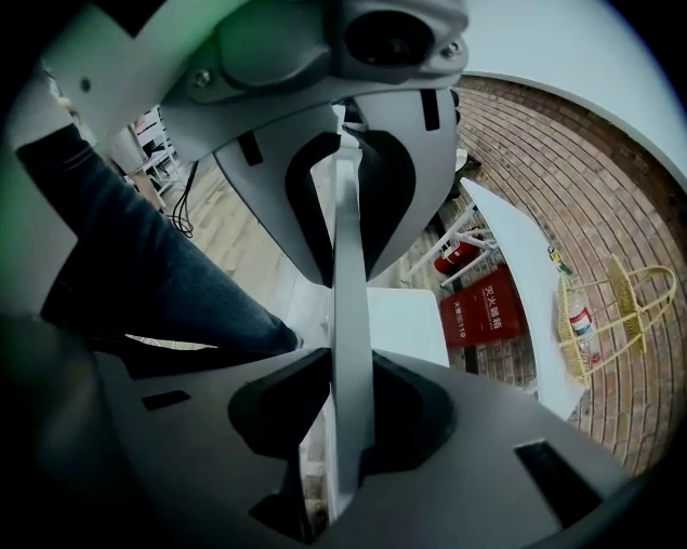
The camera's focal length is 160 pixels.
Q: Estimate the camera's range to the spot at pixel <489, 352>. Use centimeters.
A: Approximately 72.4 centimeters.
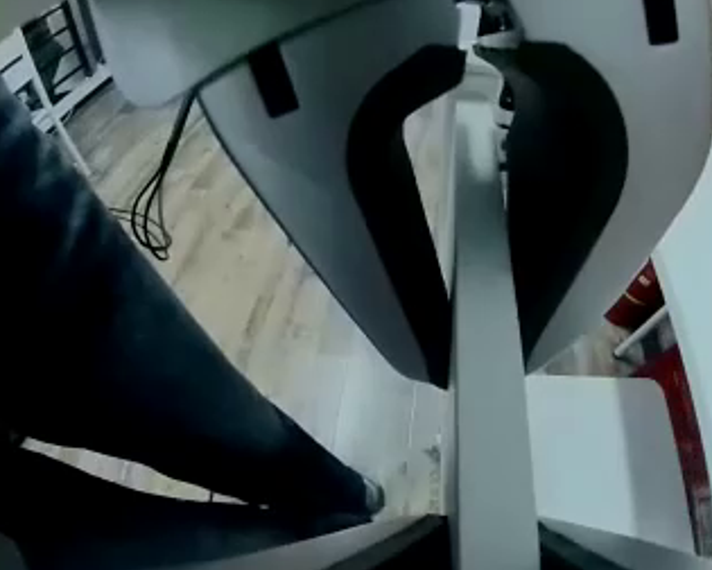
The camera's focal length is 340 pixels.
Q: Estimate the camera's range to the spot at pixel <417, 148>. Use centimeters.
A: Approximately 162.3 centimeters.
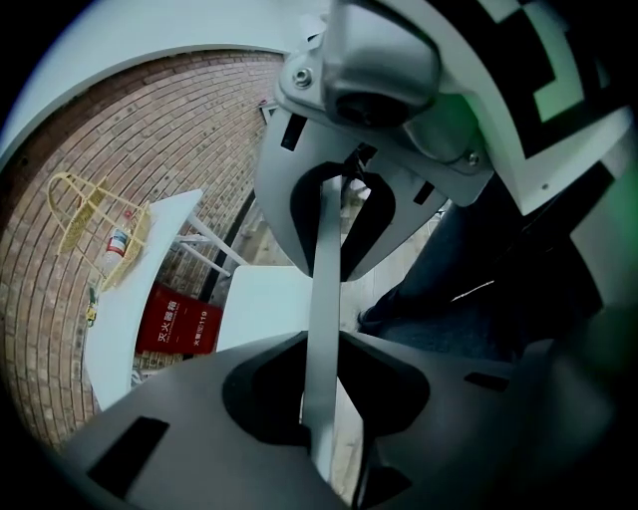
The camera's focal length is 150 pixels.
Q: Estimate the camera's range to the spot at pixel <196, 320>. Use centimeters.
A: Approximately 68.6 centimeters.
